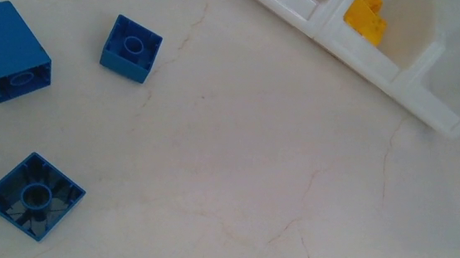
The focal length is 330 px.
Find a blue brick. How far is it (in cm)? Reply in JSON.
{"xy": [130, 48], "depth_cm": 22.5}
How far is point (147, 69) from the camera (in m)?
0.226
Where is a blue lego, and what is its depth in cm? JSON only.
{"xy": [33, 197], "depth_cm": 16.1}
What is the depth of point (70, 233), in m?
0.197
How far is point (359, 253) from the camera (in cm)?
32.3
